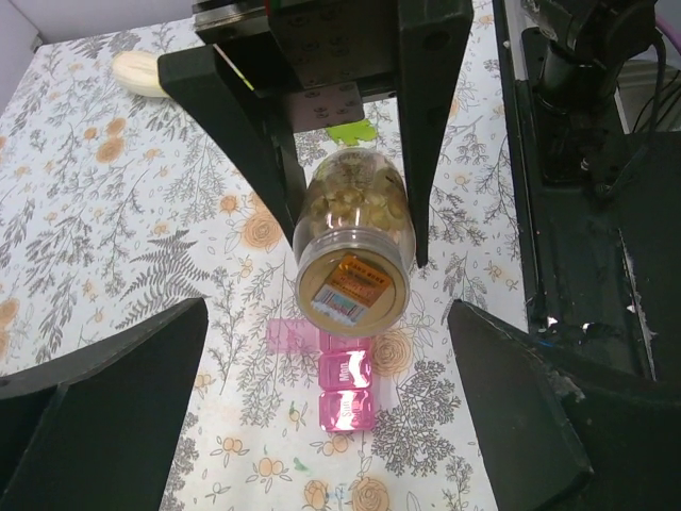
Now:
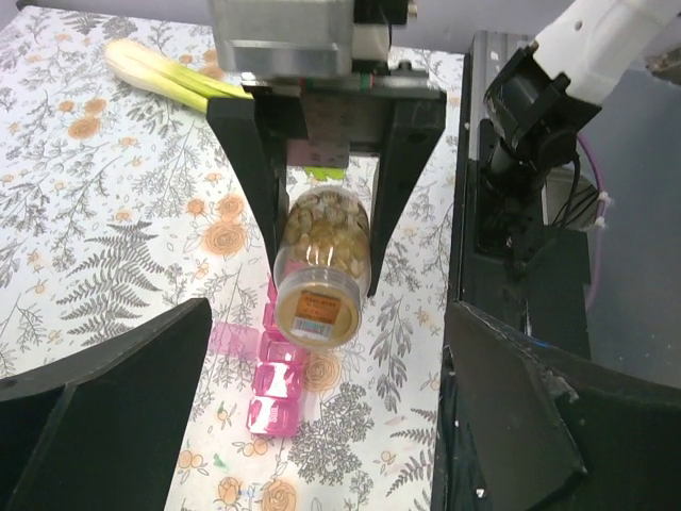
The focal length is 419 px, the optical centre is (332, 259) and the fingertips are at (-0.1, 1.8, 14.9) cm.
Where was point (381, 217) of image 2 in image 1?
[416, 163]
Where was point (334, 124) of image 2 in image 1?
[326, 57]
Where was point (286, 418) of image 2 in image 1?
[362, 410]
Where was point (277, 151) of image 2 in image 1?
[271, 114]
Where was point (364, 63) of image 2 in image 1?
out of view
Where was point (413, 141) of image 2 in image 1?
[432, 47]
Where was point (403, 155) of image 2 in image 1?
[424, 71]
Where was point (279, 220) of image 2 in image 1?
[291, 196]
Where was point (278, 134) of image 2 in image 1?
[269, 93]
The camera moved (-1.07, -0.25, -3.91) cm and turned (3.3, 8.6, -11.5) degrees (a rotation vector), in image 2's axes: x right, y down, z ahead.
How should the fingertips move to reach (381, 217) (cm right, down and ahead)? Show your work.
Same point in image 1: (416, 163)
Lens distortion: small
Corrected for the turn = (416, 163) rotated by (-3.3, -8.6, 11.5) degrees = (366, 202)
Shift in x = 366 − 381 = -15 px
Pixels from centre = 366 − 332 = 34 px
Depth = (focal length × move right − pixels from centre × move ahead) ÷ shift = (419 × (-1.07) − 34 × (-3.91)) ÷ (-15) = (-448.33 − (-132.94)) ÷ (-15) = -315.39 ÷ (-15) = 21.0 cm
Right of the camera = (x − centre x) × depth ÷ focal length = (381 − 332) × 21.0 ÷ 419 = 2.5 cm
Down from the camera = (y − centre y) × depth ÷ focal length = (217 − 259) × 21.0 ÷ 419 = -2.1 cm
From the fingertips = (right, down, depth) − fingertips = (2.5, -2.1, 21.0) − (-0.1, 1.8, 14.9) = (2.6, -3.9, 6.1) cm
Between the fingers? no
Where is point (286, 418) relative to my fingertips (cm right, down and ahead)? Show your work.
Same point in image 1: (362, 410)
Lens distortion: small
Corrected for the turn = (362, 410) rotated by (-3.3, -8.6, 11.5) degrees = (265, 435)
Shift in x = 265 − 286 = -21 px
Pixels from centre = 265 − 332 = -67 px
Depth = (focal length × move right − pixels from centre × move ahead) ÷ shift = (419 × (-1.07) − (-67) × (-3.91)) ÷ (-21) = (-448.33 − 261.97) ÷ (-21) = -710.3 ÷ (-21) = 33.8 cm
Right of the camera = (x − centre x) × depth ÷ focal length = (286 − 332) × 33.8 ÷ 419 = -3.7 cm
Down from the camera = (y − centre y) × depth ÷ focal length = (418 − 259) × 33.8 ÷ 419 = 12.8 cm
From the fingertips = (right, down, depth) − fingertips = (-3.7, 12.8, 33.8) − (-0.1, 1.8, 14.9) = (-3.6, 11.0, 18.9) cm
Between the fingers? no
